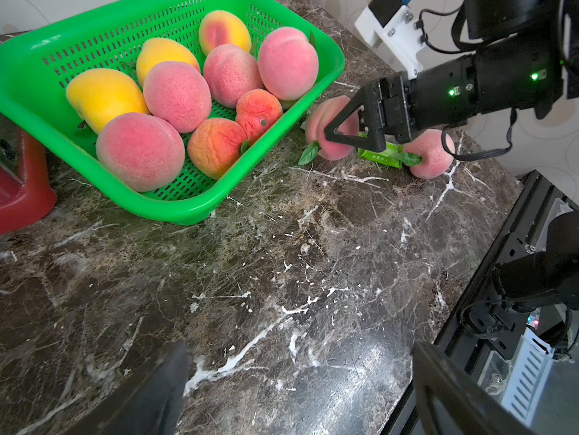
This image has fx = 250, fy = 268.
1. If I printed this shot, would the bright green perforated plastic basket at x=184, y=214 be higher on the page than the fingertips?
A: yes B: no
A
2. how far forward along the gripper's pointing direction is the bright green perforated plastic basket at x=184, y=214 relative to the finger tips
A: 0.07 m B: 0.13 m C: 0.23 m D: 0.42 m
B
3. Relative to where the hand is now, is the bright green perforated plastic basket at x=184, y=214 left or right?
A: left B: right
A
